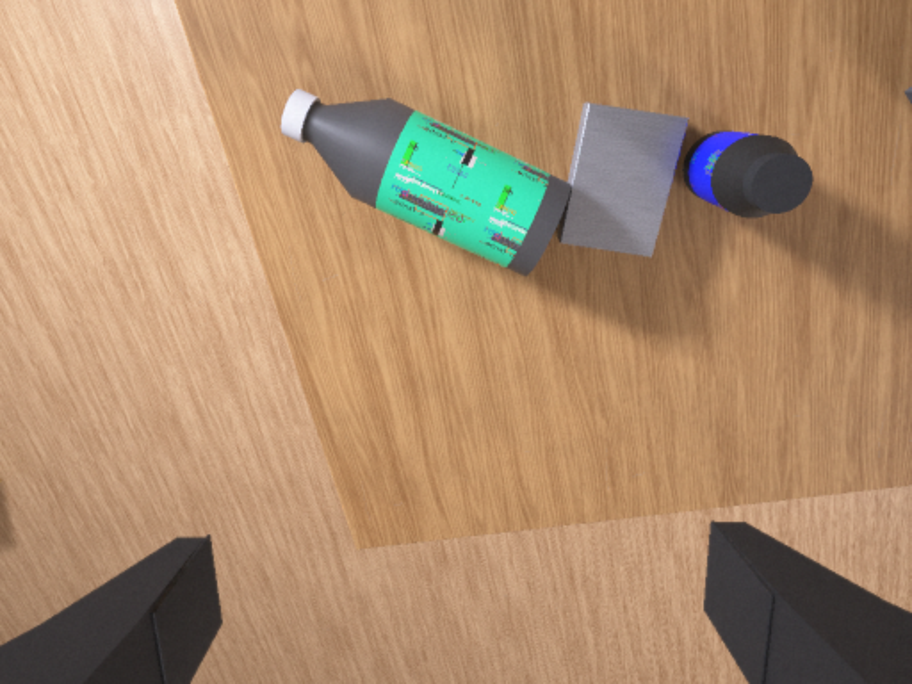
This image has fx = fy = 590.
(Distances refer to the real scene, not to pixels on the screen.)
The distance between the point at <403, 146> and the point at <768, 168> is 199 millimeters.
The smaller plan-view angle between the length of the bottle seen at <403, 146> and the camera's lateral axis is 24 deg.
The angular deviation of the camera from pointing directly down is 22 deg.
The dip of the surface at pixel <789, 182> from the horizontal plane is 0 deg.
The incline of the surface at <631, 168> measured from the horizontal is 0 deg.
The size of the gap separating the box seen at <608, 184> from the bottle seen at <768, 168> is 11 millimeters.
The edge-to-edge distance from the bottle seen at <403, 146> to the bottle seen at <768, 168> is 79 millimeters.
